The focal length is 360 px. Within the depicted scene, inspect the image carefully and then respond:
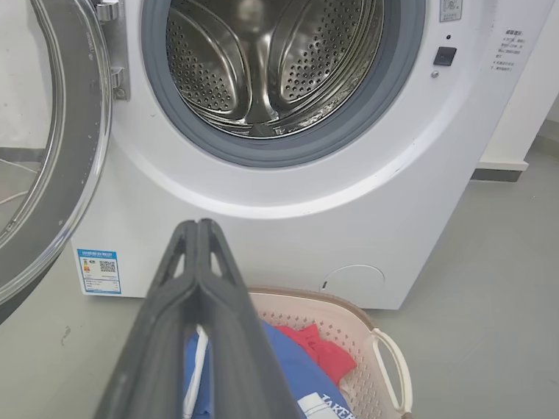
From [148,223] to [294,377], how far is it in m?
0.308

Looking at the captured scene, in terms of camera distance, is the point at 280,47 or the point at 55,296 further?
the point at 280,47

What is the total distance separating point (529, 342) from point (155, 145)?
0.793 m

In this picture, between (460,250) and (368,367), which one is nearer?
(368,367)

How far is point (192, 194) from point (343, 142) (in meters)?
0.232

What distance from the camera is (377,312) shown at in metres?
0.772

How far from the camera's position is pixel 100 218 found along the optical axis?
1.744ft

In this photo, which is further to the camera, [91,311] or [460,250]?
[460,250]

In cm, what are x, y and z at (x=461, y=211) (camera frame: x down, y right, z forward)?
(0.6, 51.5, 115.6)

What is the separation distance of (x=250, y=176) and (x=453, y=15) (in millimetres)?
317

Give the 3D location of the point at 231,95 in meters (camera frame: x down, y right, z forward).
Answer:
(-0.269, -0.113, 0.845)

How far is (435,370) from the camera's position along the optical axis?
689 millimetres

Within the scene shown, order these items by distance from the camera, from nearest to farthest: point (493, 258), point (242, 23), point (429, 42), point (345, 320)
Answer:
1. point (429, 42)
2. point (345, 320)
3. point (242, 23)
4. point (493, 258)

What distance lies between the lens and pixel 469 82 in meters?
0.502

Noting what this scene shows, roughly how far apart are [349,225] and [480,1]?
12.88 inches

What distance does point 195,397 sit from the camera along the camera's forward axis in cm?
42.2

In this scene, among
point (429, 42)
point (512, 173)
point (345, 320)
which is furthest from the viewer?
point (512, 173)

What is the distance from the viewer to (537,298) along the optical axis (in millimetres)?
895

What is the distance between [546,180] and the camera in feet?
4.665

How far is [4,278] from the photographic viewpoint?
245mm

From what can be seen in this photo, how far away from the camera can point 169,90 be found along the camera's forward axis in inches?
18.09

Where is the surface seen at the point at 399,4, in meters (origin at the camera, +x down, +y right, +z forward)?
(-0.242, 0.139, 0.453)

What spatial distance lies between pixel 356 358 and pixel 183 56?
26.80 inches
